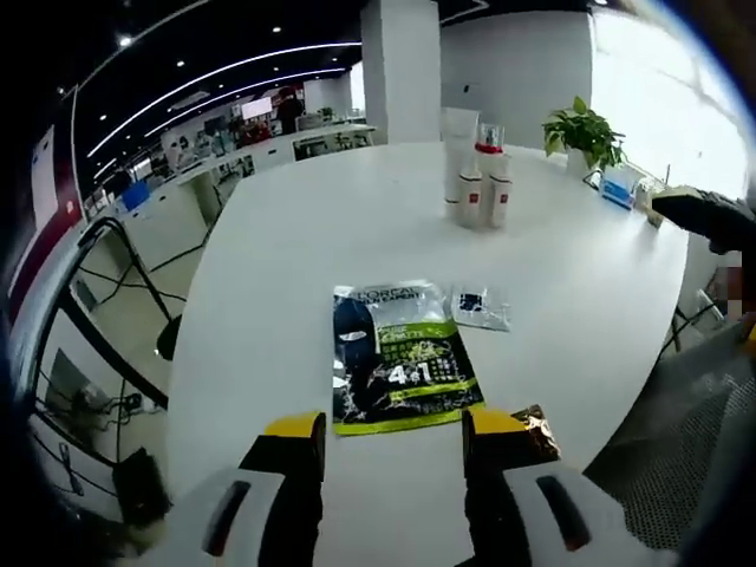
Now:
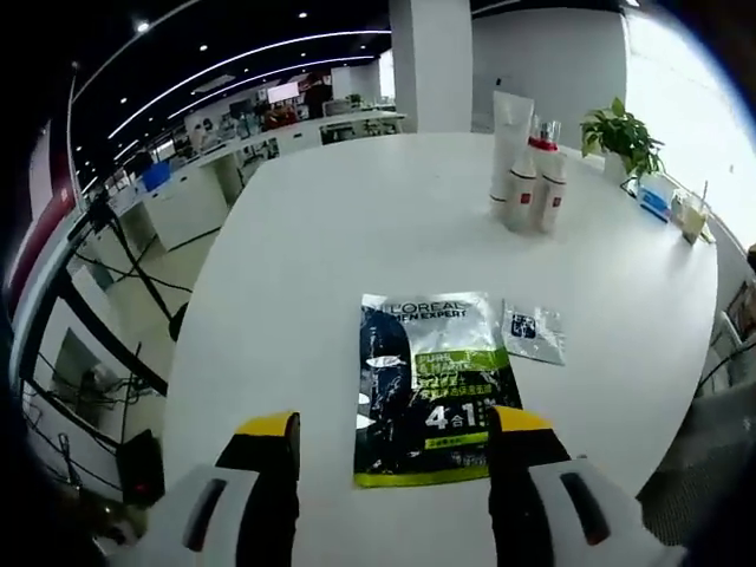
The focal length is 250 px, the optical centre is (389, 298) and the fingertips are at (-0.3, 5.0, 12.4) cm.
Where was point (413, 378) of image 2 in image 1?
[377, 346]
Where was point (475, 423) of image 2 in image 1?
[430, 378]
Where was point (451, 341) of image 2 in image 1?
[408, 317]
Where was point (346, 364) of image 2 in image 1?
[322, 342]
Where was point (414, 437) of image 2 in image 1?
[379, 392]
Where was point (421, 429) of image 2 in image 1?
[385, 385]
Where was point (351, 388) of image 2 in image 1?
[327, 359]
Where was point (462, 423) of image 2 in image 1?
[419, 378]
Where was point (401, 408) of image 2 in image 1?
[368, 370]
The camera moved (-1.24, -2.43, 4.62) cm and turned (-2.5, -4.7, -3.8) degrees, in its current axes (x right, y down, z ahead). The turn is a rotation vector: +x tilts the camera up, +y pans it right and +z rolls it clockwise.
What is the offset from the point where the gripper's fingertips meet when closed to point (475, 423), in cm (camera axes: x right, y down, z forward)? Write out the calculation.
Same point in image 1: (430, 378)
Lens distortion: too large to triangulate
Depth by eye ≈ 14.2 cm
Right of the camera ≈ 5.6 cm
Down from the camera ≈ 8.1 cm
From the fingertips = (right, down, depth) − fingertips = (5.6, 8.1, 14.2) − (-0.3, 5.0, 12.4) = (5.9, 3.1, 1.8) cm
Between the fingers? no
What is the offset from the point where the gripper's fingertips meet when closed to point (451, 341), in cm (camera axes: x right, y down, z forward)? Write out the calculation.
Same point in image 1: (408, 317)
Lens distortion: small
Corrected for the turn = (408, 317) rotated by (2.5, 4.7, 3.8) degrees = (428, 308)
Disparity in y = 308 − 341 = -33 px
Pixels from centre = 308 − 298 = 10 px
Depth = (focal length × move down − pixels from centre × move ahead) ÷ disparity = (250 × (-2.43) − 10 × 4.62) ÷ (-33) = (-607.5 − 46.2) ÷ (-33) = -653.7 ÷ (-33) = 19.8 cm
Right of the camera ≈ 5.1 cm
Down from the camera ≈ 3.5 cm
From the fingertips = (right, down, depth) − fingertips = (5.1, 3.5, 19.8) − (-0.3, 5.0, 12.4) = (5.4, -1.5, 7.4) cm
Between the fingers? no
